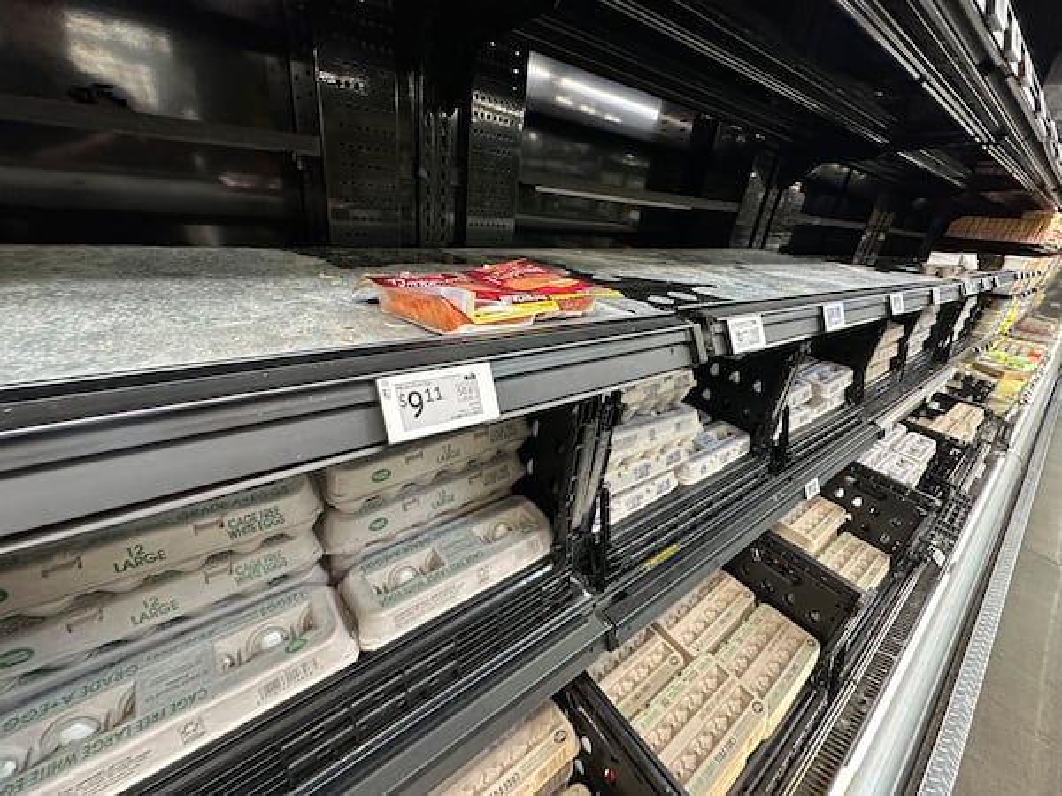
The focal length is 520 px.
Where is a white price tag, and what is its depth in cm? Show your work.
Location: (438, 400)
Endpoints: (381, 409), (494, 391)
Span in pixels = √((494 − 381)² + (409 − 391)²) = 114 px
Real span ≈ 8.3 cm
Distance from the camera = focal length × real span ÷ span in pixels = 520 × 8.3 ÷ 114 = 37.9 cm
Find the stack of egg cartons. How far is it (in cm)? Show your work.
Location: (429, 528)
Endpoints: (338, 588), (530, 432)
Span in pixels = √((530 − 338)² + (588 − 432)²) = 247 px
Real span ≈ 27.9 cm
Distance from the camera = focal length × real span ÷ span in pixels = 520 × 27.9 ÷ 247 = 58.7 cm
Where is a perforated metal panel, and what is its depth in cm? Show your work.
Location: (494, 144)
Endpoints: (487, 244), (503, 43)
Span in pixels = √((503 − 487)² + (244 − 43)²) = 202 px
Real span ≈ 33.4 cm
Distance from the camera = focal length × real span ÷ span in pixels = 520 × 33.4 ÷ 202 = 86.0 cm
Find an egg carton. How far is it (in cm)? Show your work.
Location: (443, 568)
Endpoints: (354, 614), (546, 517)
Span in pixels = √((546 − 354)² + (614 − 517)²) = 215 px
Real span ≈ 24.2 cm
Distance from the camera = focal length × real span ÷ span in pixels = 520 × 24.2 ÷ 215 = 58.5 cm
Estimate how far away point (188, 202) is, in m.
0.73
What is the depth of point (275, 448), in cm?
32.5
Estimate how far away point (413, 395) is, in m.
0.37
